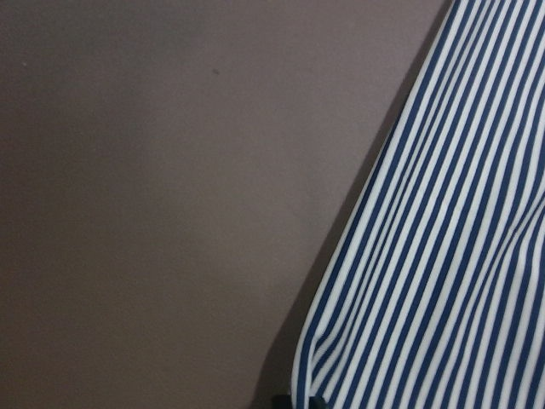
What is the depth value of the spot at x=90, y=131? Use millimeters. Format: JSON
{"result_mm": 162}
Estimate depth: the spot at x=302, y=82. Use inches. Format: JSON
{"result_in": 7.1}
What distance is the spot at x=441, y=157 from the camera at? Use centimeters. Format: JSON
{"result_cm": 18.5}
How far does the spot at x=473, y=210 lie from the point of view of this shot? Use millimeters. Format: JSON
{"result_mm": 183}
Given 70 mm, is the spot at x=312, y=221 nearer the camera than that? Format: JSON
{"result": false}
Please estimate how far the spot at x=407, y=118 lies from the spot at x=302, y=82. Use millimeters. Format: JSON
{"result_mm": 52}
